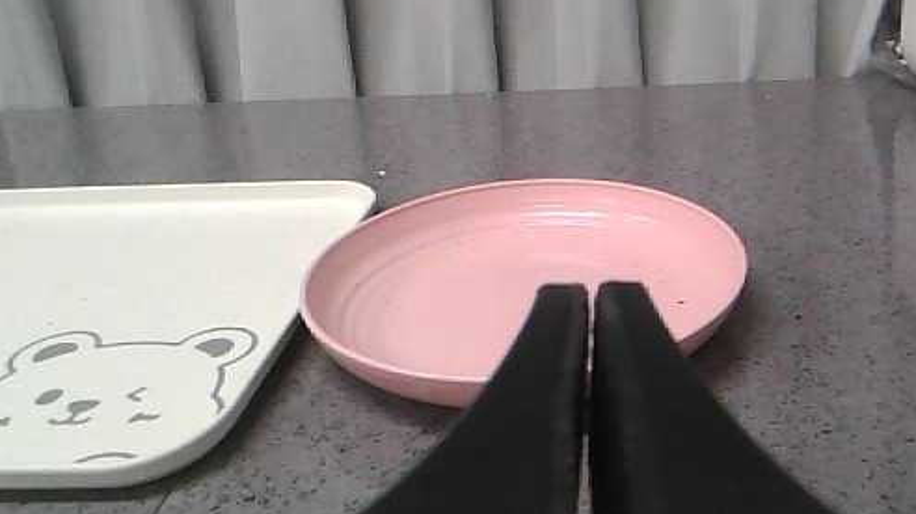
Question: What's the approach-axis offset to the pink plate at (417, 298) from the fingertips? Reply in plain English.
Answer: The approach depth from the fingertips to the pink plate at (417, 298) is about 27.4 centimetres.

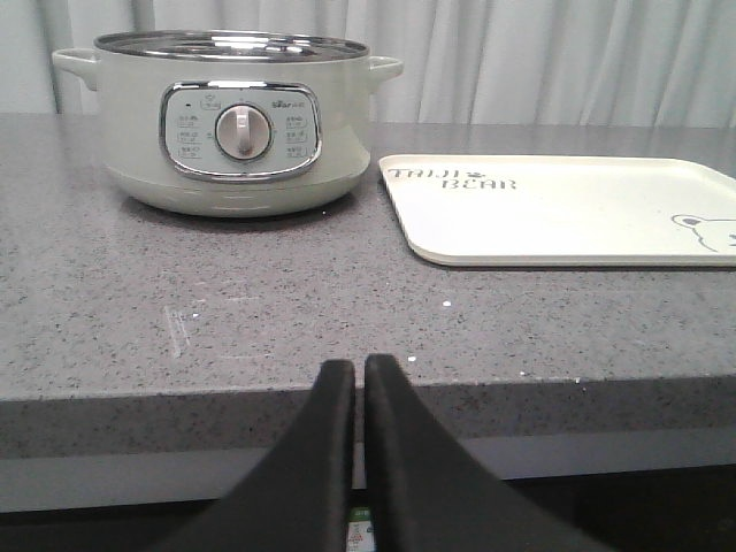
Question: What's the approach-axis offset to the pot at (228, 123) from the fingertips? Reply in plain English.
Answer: The approach depth from the fingertips to the pot at (228, 123) is about 32.1 centimetres.

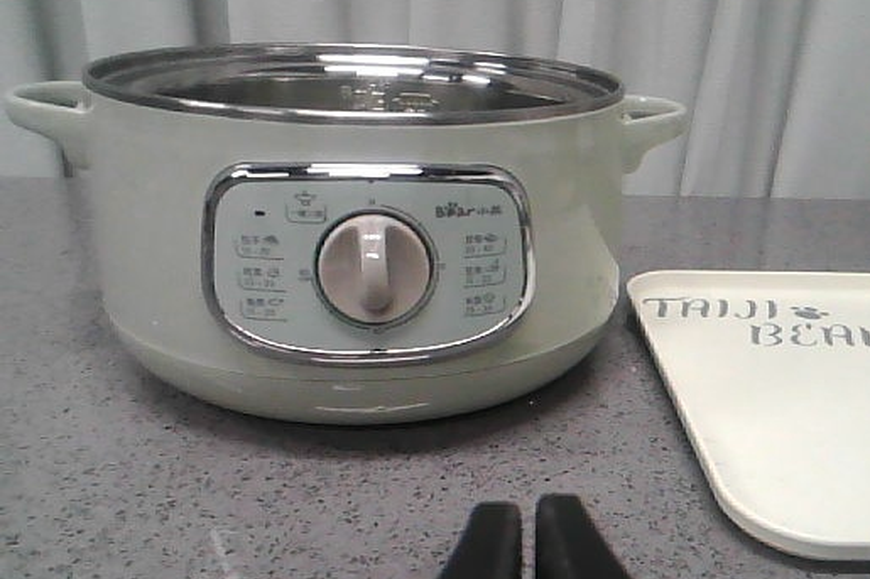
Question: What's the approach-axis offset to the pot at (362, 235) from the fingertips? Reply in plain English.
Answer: The approach depth from the fingertips to the pot at (362, 235) is about 18.1 centimetres.

